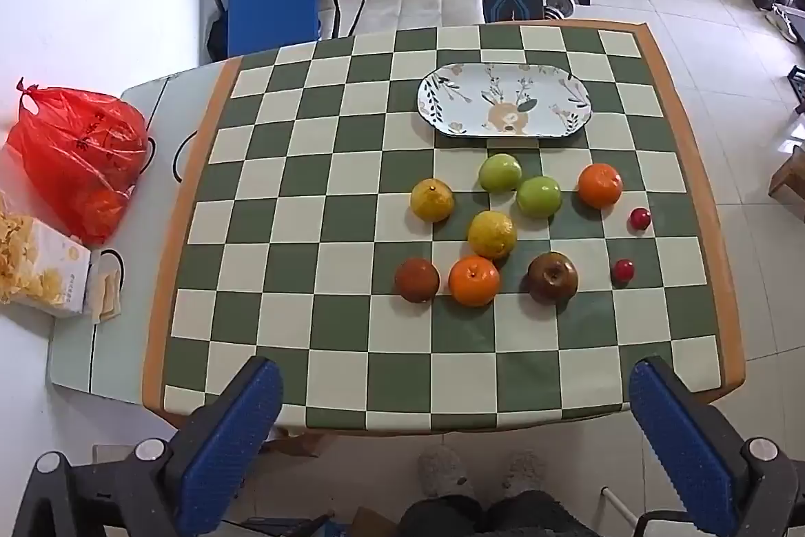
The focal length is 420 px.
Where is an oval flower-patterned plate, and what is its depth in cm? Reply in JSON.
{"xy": [506, 100], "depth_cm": 65.2}
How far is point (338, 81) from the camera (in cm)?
69.2
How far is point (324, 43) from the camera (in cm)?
73.7
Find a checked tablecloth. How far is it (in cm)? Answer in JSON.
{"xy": [341, 319], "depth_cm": 52.3}
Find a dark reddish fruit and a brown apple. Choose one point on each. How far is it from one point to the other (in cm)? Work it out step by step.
Dark reddish fruit: at (417, 279), depth ~ 50.5 cm
Brown apple: at (553, 278), depth ~ 49.0 cm
Gap across the image ~ 16.1 cm
Depth gap = 50.5 - 49.0 = 1.5 cm
Distance = sqrt(gap across the image**2 + depth gap**2) = sqrt(16.1**2 + 1.5**2) = 16.2 cm
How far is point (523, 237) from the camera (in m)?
0.563
